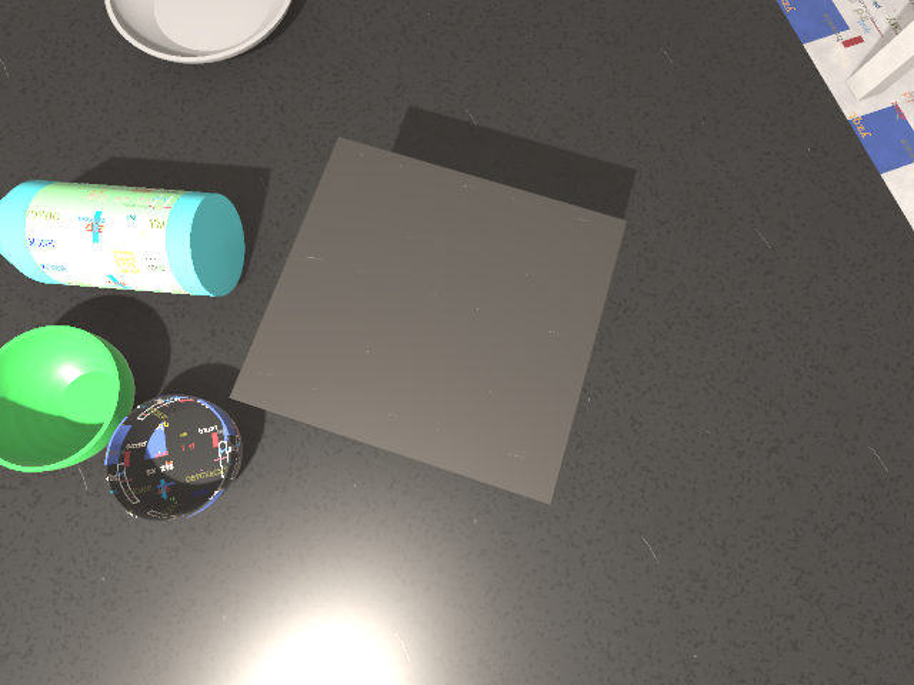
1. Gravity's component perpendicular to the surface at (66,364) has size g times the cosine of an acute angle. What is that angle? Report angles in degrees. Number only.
39
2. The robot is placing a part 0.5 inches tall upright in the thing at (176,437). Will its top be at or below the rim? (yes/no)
yes
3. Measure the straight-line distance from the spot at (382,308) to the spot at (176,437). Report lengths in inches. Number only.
7.4
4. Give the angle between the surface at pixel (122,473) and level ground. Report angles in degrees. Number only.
83
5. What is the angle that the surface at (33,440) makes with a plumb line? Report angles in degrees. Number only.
38
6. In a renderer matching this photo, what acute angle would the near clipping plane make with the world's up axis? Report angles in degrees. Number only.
79
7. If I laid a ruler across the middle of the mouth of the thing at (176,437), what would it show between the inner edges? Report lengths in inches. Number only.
3.0
